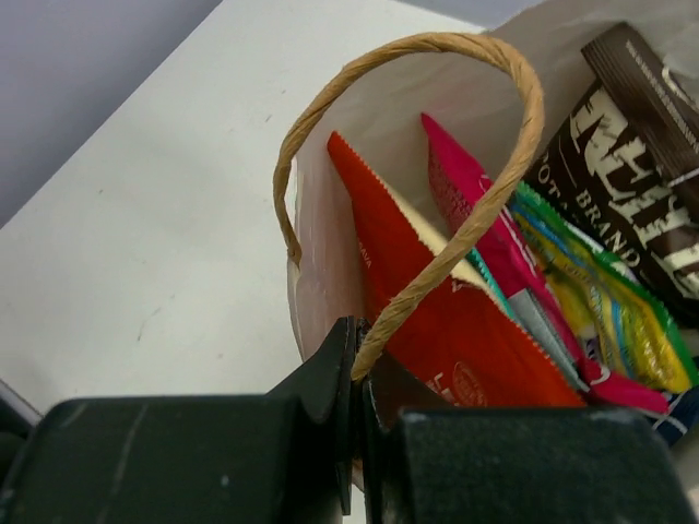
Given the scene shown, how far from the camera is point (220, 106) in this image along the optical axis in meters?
0.582

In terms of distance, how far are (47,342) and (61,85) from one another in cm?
34.8

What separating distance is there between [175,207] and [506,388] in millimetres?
463

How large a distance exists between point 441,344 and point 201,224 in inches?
15.44

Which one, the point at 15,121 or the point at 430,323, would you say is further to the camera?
the point at 15,121

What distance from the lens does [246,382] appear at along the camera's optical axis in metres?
0.430

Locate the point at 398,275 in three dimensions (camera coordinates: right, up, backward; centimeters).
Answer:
(1.7, -0.3, -18.4)

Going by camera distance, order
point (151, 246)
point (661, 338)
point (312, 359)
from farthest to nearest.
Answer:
point (151, 246) > point (661, 338) > point (312, 359)

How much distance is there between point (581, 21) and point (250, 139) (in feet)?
1.378

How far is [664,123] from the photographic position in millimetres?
220

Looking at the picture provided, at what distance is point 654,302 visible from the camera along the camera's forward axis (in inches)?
8.98

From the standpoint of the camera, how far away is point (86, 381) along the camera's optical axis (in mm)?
447

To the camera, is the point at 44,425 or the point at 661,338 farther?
the point at 661,338

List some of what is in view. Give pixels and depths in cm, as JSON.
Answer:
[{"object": "dark brown packet", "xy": [649, 140], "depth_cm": 22.4}, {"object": "magenta packet", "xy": [513, 262], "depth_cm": 23.7}, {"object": "green packet", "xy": [612, 317], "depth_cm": 23.7}, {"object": "red-orange packet", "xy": [437, 328], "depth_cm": 20.2}]

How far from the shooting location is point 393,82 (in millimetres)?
213

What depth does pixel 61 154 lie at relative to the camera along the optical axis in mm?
611

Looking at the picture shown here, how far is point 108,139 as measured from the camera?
1.903 feet

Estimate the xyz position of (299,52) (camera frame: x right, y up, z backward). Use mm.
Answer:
(-83, 308, -608)
